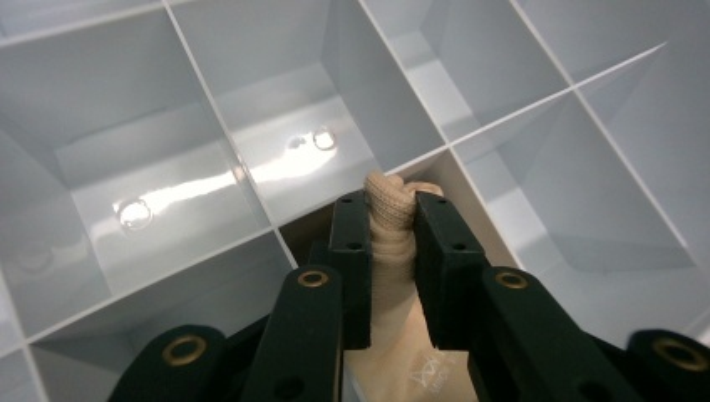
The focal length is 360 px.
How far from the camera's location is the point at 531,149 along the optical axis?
16.6 cm

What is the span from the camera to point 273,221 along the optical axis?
0.322 feet

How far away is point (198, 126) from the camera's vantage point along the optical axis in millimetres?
159

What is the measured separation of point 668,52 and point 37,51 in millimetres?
232

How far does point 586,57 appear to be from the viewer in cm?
18.2

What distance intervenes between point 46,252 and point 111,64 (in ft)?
0.21

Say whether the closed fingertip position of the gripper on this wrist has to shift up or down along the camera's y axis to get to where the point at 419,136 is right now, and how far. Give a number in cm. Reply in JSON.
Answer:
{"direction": "up", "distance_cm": 3.1}

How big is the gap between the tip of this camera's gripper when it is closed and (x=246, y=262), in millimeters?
48

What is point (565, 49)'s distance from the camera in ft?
0.62

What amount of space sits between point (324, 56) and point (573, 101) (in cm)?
10.9

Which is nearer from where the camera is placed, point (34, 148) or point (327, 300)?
point (327, 300)

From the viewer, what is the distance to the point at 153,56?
0.13 meters

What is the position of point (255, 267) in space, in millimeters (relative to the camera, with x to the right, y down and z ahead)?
(-38, 25, 140)

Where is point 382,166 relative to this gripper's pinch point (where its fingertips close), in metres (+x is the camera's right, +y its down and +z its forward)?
(0.003, -0.023, 0.054)

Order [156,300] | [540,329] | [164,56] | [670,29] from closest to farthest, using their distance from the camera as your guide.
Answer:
[540,329] < [156,300] < [164,56] < [670,29]

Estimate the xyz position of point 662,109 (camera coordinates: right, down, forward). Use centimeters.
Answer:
(13.8, -4.1, 16.2)

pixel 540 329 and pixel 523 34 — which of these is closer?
pixel 540 329

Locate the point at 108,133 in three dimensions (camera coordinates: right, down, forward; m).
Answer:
(-0.103, -0.028, 0.150)

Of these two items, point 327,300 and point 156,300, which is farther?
point 156,300

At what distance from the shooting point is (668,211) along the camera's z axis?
0.548 feet

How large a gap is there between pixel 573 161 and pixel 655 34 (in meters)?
0.07

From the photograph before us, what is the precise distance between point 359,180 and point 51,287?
0.11m

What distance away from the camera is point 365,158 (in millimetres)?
170

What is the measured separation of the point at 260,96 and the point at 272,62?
0.053 feet

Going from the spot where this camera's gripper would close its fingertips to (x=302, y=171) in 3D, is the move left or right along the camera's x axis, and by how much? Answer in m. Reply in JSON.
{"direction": "left", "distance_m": 0.033}

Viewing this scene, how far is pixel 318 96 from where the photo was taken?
175 mm

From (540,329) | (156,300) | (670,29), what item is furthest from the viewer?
(670,29)
